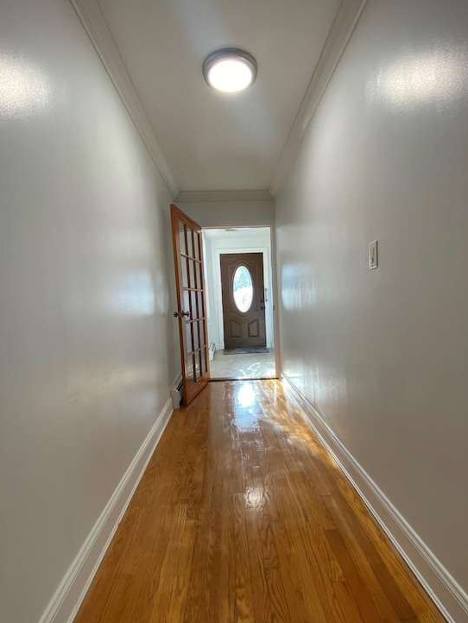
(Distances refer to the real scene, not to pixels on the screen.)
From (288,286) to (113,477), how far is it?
2.34m

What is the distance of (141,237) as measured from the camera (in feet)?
7.18

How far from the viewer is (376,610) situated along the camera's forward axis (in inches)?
35.8

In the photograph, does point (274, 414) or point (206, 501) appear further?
point (274, 414)

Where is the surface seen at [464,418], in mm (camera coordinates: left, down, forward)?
(-635, 297, 814)

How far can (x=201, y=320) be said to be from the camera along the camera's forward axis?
12.3 feet

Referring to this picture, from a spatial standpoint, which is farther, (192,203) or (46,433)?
(192,203)

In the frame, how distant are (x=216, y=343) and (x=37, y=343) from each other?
552 centimetres

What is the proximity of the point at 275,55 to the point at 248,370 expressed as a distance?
360 cm

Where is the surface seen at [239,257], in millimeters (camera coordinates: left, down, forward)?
(-132, -1146, 6711)

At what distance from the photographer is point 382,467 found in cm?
126

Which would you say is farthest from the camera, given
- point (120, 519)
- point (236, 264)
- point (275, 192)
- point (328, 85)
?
point (236, 264)

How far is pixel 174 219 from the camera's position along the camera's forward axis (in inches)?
117

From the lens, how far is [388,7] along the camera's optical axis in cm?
115

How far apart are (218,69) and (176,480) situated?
7.47 ft

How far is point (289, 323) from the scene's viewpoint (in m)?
3.23

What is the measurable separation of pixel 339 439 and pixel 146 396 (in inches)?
49.2

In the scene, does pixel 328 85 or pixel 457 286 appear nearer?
pixel 457 286

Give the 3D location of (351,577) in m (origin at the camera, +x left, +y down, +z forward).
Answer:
(-0.41, 0.94, 1.03)

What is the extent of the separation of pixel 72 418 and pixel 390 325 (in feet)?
3.98

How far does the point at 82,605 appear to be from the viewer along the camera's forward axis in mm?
992

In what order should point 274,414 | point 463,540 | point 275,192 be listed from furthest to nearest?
point 275,192
point 274,414
point 463,540

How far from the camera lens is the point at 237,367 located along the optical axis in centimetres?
480
